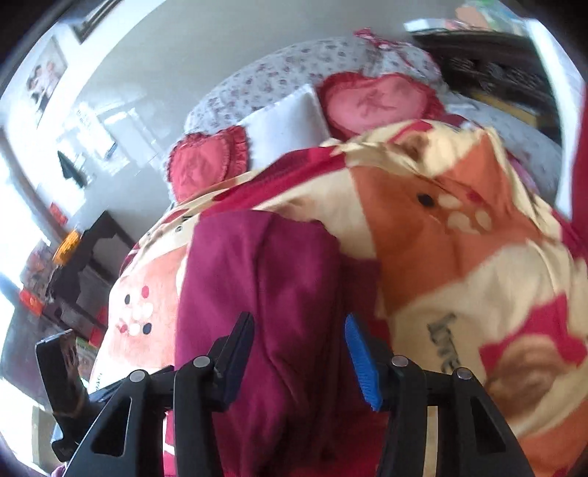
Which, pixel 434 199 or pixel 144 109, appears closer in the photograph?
pixel 434 199

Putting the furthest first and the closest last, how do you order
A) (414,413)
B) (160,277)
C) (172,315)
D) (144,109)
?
(144,109) → (160,277) → (172,315) → (414,413)

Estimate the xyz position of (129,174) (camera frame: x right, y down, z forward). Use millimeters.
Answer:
(-1169, -606, 1195)

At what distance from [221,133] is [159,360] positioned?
0.771 m

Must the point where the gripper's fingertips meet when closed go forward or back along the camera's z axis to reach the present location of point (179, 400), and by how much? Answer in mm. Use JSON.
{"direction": "back", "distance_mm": 76}

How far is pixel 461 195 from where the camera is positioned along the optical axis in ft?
0.901

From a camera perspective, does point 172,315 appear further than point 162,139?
No

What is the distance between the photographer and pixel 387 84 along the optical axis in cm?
54.5

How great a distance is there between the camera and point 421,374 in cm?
6.4

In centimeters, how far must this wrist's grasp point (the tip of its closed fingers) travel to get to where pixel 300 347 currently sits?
3.1

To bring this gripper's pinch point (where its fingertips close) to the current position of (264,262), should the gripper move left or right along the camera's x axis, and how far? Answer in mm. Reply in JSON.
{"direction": "left", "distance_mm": 27}

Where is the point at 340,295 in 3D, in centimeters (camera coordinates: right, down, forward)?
(4.0, 3.1, 19.5)

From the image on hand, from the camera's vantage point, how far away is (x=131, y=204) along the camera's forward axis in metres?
1.374

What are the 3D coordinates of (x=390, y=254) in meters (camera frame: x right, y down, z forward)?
(0.102, -0.007, 0.229)

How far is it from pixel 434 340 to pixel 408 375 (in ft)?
0.435

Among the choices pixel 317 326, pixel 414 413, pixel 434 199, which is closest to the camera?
pixel 414 413

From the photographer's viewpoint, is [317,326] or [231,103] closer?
[317,326]

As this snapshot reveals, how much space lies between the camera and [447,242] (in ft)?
0.665

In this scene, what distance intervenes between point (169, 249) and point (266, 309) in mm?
372

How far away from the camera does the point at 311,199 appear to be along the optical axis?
307 millimetres

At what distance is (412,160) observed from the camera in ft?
1.125

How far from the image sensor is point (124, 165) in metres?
1.140

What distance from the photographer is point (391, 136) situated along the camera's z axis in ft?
1.348

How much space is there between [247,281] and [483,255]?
23.4cm

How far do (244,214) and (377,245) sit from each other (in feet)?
0.483

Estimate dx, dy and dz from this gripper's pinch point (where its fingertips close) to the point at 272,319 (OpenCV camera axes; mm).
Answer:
(-18, 7, 32)

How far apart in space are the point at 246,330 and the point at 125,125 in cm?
162.0
